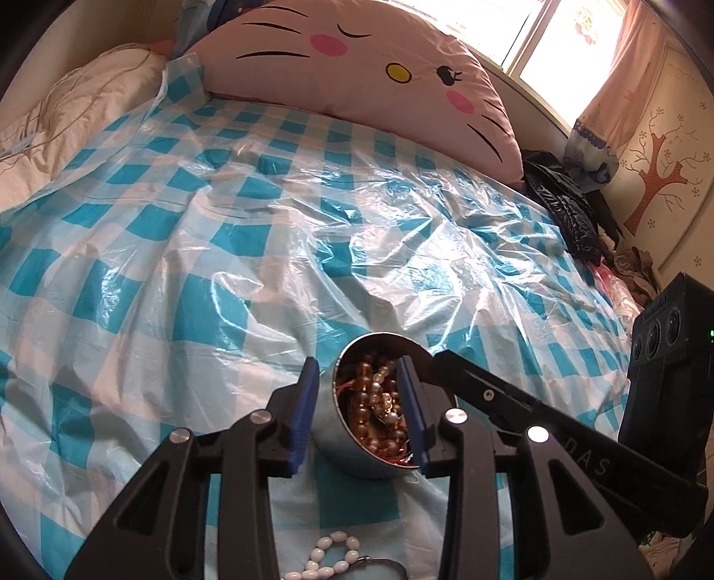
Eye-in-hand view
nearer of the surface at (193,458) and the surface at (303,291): The surface at (193,458).
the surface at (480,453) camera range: 0.060 meters.
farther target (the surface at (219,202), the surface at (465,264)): The surface at (465,264).
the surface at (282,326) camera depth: 0.204 meters.
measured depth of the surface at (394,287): 0.282 meters.
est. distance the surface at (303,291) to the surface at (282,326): 0.041 meters.
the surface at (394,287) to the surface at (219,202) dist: 0.230 meters.
